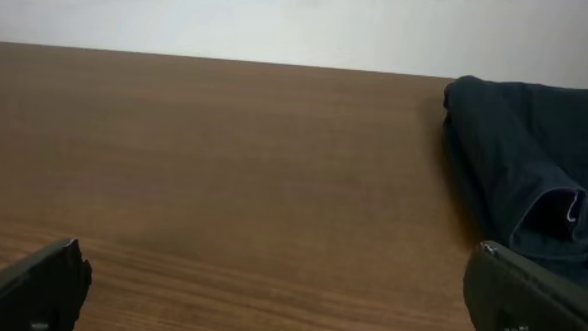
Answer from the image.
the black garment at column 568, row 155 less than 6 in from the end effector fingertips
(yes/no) no
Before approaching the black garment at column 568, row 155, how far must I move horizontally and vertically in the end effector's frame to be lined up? right by 10.0 in; down by 4.5 in
